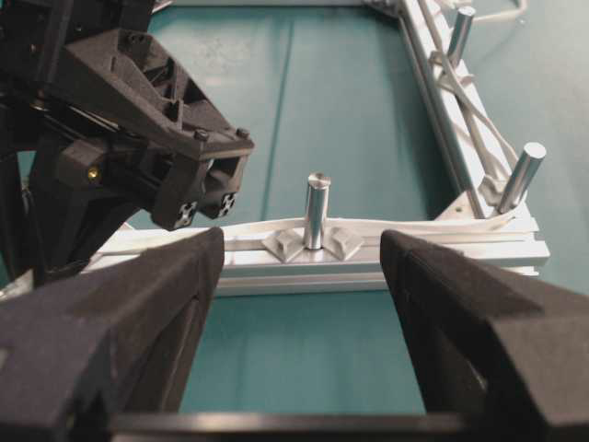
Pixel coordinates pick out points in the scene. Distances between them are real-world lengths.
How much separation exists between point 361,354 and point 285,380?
4.6 cm

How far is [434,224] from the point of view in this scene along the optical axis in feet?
1.155

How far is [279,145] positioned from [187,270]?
322 mm

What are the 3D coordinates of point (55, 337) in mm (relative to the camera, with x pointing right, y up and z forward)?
(-35, -19, 90)

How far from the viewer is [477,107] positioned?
1.411 ft

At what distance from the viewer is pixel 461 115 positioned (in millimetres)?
427

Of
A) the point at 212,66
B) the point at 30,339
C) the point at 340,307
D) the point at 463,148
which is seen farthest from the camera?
the point at 212,66

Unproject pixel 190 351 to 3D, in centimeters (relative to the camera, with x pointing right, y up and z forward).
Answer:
(-2.2, -3.1, 13.7)

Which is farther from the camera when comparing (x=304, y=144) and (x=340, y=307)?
(x=304, y=144)

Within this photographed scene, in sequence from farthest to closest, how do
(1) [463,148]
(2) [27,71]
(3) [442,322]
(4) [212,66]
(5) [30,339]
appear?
(4) [212,66], (1) [463,148], (2) [27,71], (3) [442,322], (5) [30,339]

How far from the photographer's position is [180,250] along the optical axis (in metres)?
0.134

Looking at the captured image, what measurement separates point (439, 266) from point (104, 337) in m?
0.067

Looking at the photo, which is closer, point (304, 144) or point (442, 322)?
point (442, 322)

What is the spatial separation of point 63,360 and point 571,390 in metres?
0.077

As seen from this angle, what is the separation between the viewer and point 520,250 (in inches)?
13.61

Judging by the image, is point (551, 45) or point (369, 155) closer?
point (369, 155)

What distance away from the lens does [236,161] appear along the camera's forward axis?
0.786ft

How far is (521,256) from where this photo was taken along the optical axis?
341 mm

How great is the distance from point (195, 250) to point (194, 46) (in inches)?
16.91

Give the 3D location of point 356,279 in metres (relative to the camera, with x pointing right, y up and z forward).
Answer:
(0.043, -0.037, 0.347)

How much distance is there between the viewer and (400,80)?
0.503 meters

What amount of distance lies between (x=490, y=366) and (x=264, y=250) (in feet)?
0.828

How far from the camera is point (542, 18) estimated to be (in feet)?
1.883
